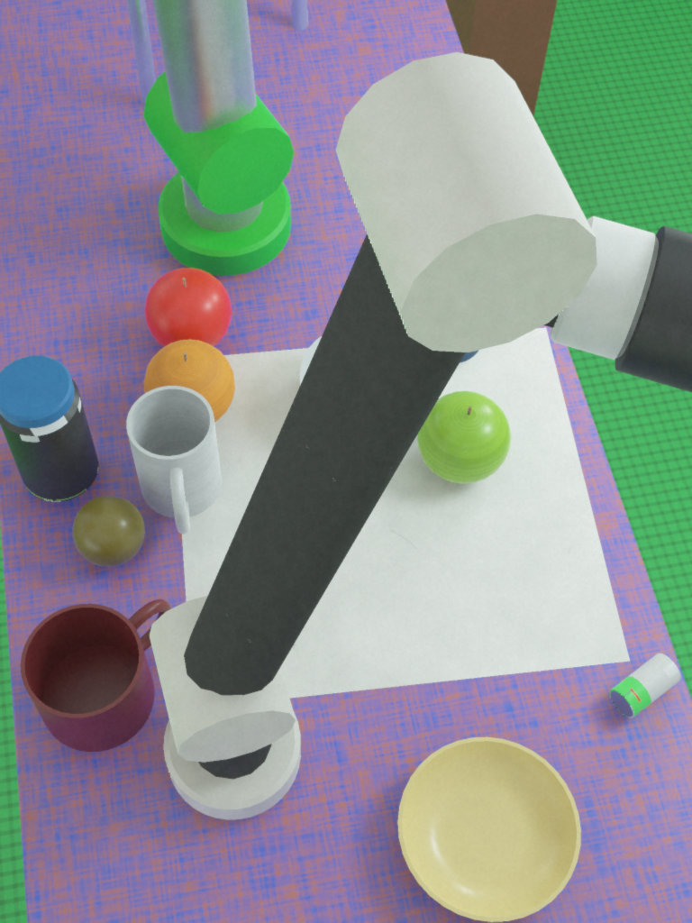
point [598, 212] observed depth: 97.2 in
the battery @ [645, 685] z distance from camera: 37.4 in
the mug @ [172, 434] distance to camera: 41.3 in
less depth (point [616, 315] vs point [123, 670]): point [616, 315]
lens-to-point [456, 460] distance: 40.0 in
